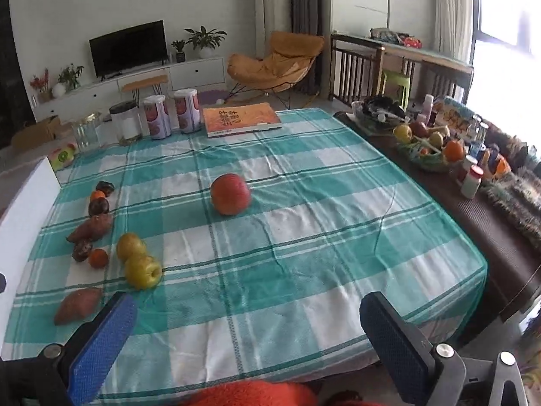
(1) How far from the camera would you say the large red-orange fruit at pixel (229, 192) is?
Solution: Roughly 41.8 centimeters.
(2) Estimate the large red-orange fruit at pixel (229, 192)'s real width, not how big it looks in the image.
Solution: Just about 6.4 centimeters.
